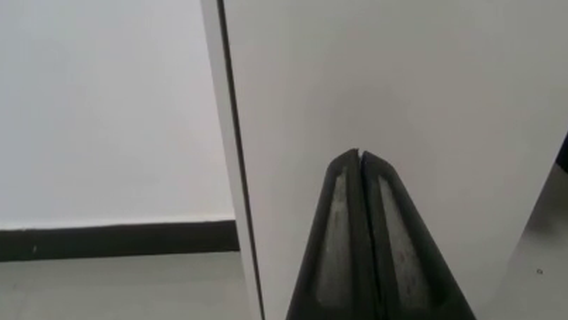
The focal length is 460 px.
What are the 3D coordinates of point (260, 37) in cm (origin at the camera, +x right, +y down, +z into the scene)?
(-1.5, -7.8, 30.2)

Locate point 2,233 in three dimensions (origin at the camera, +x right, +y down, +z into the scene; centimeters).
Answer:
(-49.2, 13.0, 84.1)

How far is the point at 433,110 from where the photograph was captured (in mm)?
344

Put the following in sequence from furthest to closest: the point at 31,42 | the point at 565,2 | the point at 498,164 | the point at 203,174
the point at 203,174
the point at 31,42
the point at 498,164
the point at 565,2

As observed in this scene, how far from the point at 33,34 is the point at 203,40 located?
218 mm

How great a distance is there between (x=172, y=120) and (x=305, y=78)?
1.406ft

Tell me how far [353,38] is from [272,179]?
131 millimetres

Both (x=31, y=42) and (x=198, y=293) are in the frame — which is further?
(x=198, y=293)

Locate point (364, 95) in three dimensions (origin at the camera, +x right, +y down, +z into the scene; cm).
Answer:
(5.8, -4.7, 33.2)

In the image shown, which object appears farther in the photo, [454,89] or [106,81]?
[106,81]

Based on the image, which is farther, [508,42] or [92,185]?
[92,185]

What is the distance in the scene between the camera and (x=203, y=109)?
69.8 cm

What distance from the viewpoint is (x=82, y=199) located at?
0.806 metres

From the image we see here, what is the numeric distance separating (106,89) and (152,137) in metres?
0.095

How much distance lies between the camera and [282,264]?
445mm

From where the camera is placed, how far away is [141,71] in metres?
0.661

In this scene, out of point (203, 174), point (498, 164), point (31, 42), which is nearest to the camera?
point (498, 164)

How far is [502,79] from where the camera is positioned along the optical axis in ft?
1.078

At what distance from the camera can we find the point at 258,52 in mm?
308

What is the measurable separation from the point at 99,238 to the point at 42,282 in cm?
12.6

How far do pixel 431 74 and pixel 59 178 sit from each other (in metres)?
0.658

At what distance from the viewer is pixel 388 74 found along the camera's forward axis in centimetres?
32.3

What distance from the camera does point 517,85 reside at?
332 mm
